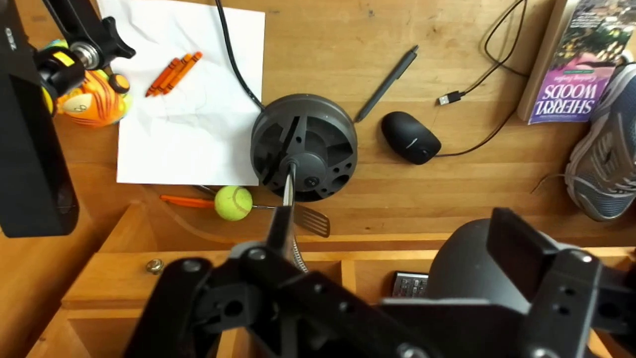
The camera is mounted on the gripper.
A grasp on the mouse requires a jaw opening of about 0.059 m.
The actual length of the mouse is close to 0.103 m.
The small round button sits 0.532 m from the camera.
